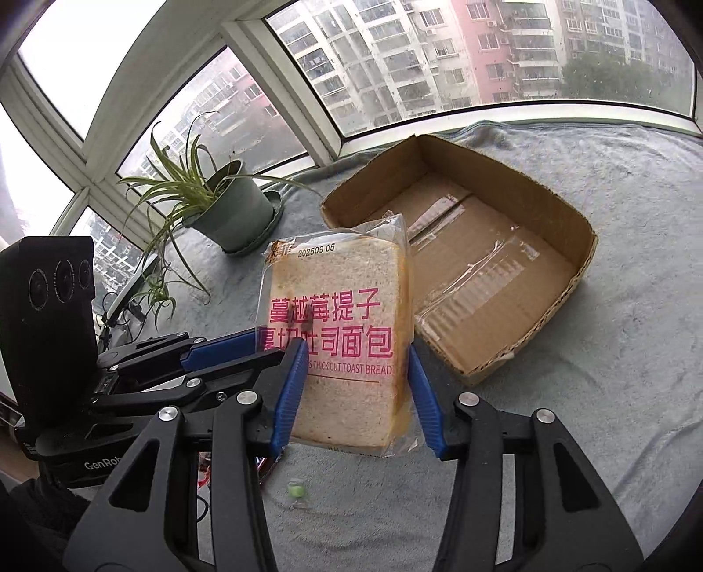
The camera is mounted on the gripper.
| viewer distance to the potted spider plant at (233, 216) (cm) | 39.0 |
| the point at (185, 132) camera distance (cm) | 46.0 |
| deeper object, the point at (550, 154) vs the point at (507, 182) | point at (550, 154) |
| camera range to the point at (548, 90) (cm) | 27.3 |
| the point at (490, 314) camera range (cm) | 21.6 |
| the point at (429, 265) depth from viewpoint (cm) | 27.1 |
